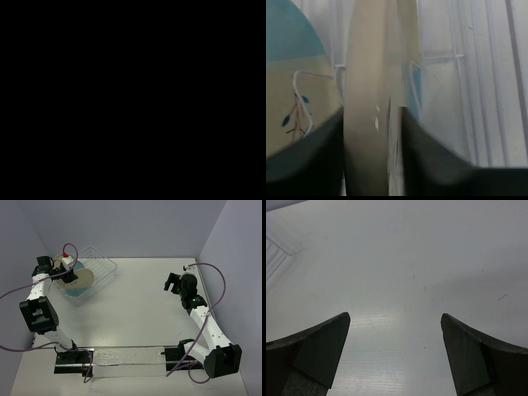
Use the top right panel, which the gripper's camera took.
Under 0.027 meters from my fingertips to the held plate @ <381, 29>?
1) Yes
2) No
2) No
